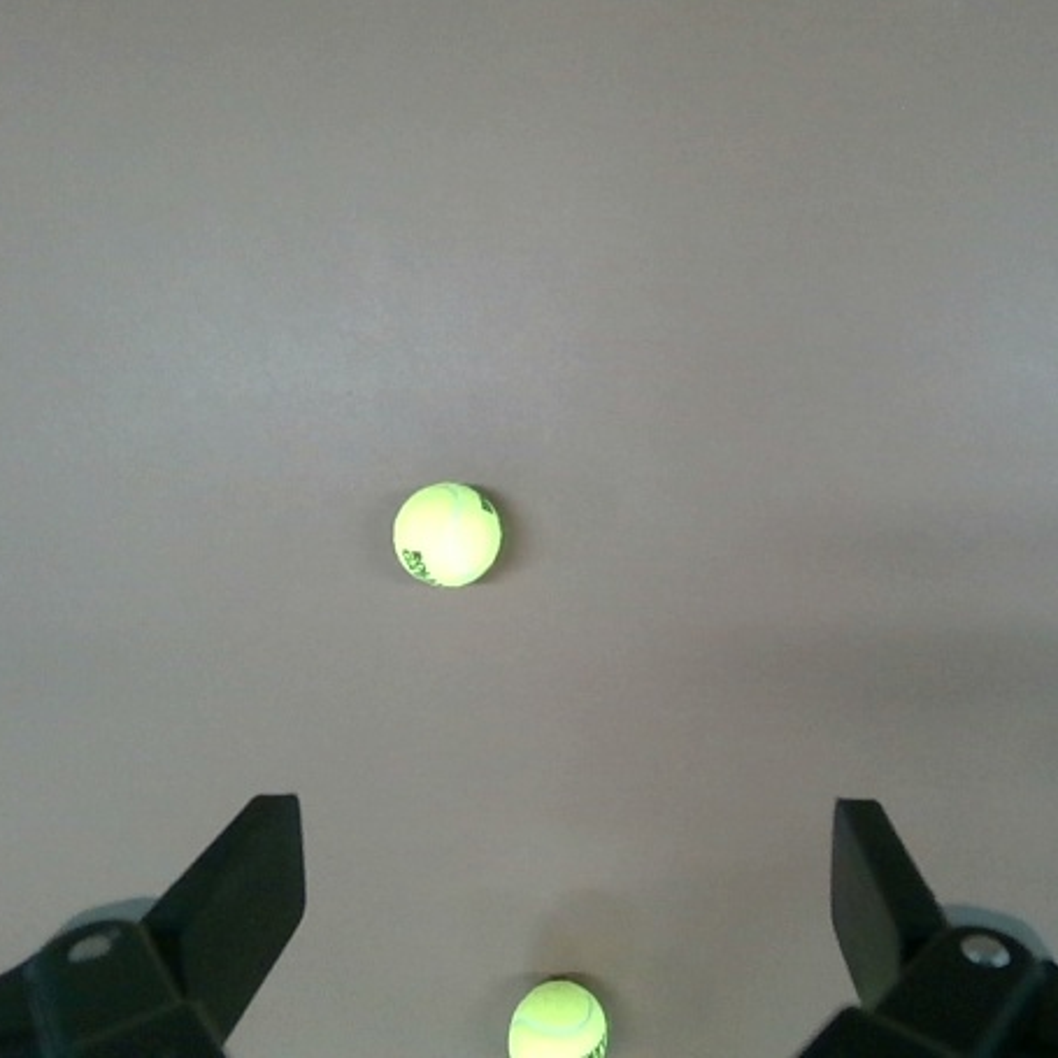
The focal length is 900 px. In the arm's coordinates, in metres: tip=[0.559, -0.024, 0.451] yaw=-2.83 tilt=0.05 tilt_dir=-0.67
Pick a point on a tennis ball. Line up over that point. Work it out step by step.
Tennis ball: at (447, 529)
Where the gripper would land: (628, 569)
Offset right in the image ~ -0.110 m
Offset up in the image ~ 0.033 m
Image right, in the arm's axes = (cos(yaw), sin(yaw)) = (cos(-2.83), sin(-2.83)) = (-0.952, -0.307)
Image up, in the arm's axes = (-sin(yaw), cos(yaw)) = (0.307, -0.952)
Move = offset right * image right + offset up * image up = -0.110 * (-0.952, -0.307) + 0.033 * (0.307, -0.952) = (0.115, 0.002) m
New position = tip + move = (0.559, -0.024) + (0.115, 0.002) = (0.674, -0.022) m
Length of the move = sqrt(0.115**2 + 0.002**2) = 0.115 m
Lined up before moving (within 0.02 m)? 0.115 >= 0.02, so no
